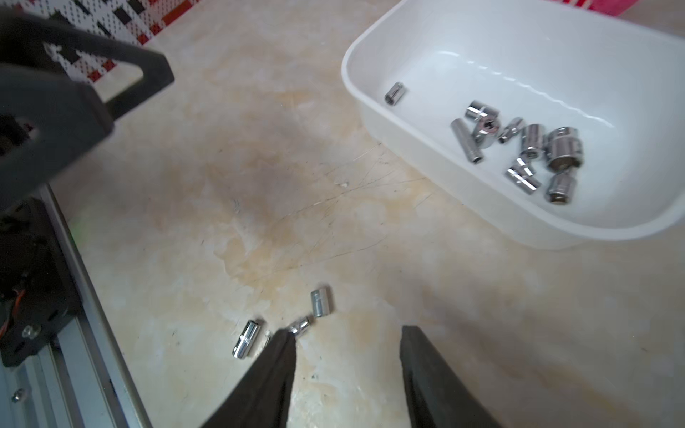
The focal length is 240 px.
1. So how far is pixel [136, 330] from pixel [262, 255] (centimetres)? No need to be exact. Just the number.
13
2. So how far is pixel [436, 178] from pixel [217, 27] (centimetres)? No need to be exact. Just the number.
46
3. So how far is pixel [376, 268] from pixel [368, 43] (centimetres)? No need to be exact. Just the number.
20
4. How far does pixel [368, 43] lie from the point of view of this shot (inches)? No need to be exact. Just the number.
9
